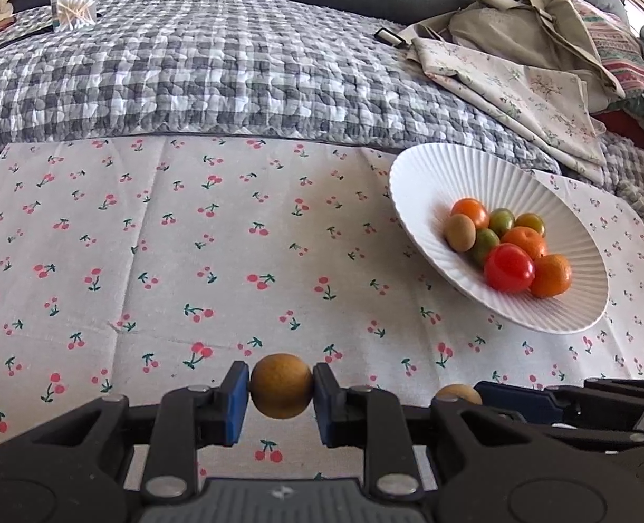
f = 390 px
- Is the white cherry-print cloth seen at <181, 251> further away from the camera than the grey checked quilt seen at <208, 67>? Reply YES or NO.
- NO.
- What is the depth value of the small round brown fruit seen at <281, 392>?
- 13.4 centimeters.
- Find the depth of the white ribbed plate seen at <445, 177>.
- 34.8 centimeters.
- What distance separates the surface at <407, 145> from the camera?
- 39.3 centimeters.
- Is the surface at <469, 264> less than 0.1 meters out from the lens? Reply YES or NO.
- NO.
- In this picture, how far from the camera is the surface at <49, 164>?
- 29.6 centimeters.
